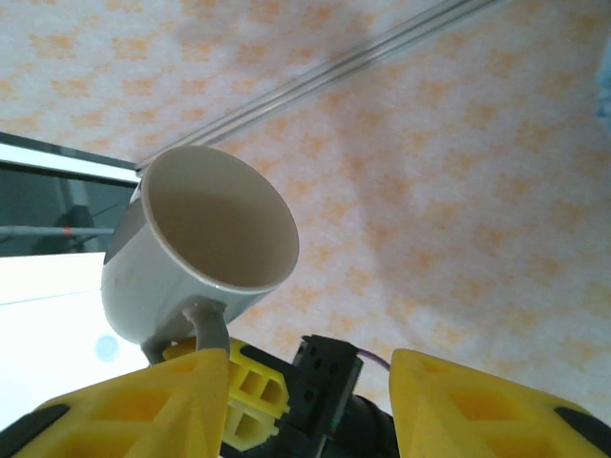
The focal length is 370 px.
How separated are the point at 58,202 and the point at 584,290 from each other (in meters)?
2.531

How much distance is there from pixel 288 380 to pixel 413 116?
61.2cm

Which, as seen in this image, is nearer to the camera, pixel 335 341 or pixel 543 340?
pixel 335 341

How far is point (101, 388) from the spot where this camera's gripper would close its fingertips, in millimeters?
46

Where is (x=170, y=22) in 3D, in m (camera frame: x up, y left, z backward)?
(0.281, 0.192, -0.511)

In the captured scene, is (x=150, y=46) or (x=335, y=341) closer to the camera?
(x=335, y=341)

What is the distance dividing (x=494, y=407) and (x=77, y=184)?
2.712 meters

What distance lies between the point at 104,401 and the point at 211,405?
0.021m

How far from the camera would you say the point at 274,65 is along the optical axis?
683 millimetres

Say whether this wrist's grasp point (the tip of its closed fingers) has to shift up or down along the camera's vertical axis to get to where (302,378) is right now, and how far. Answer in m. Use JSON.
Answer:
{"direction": "down", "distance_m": 0.043}

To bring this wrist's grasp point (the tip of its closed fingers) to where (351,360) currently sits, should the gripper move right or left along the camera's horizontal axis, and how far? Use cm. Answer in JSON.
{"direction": "right", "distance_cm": 2.3}

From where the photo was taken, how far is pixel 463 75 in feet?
2.179

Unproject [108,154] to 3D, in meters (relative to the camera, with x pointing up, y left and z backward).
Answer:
(0.155, 0.433, -0.798)

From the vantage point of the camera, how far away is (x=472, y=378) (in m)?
0.073

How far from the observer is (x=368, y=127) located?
72.1 centimetres

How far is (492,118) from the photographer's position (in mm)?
646

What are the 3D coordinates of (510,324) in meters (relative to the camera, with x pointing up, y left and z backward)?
(-0.168, -0.340, -0.627)

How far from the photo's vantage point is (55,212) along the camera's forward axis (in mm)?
2181

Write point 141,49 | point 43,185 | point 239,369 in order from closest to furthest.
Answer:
point 239,369 < point 141,49 < point 43,185

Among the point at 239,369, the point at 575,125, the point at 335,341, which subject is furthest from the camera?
the point at 575,125

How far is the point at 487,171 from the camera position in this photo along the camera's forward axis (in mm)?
647

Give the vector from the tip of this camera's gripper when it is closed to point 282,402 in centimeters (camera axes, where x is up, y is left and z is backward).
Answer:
(-5.2, 1.4, -9.0)

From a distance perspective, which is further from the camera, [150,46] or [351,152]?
[351,152]

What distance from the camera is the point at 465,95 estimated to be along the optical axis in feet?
2.174

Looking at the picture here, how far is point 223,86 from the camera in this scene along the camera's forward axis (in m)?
0.696

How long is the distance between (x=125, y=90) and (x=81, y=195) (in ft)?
6.664

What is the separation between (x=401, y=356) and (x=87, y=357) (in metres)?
1.963
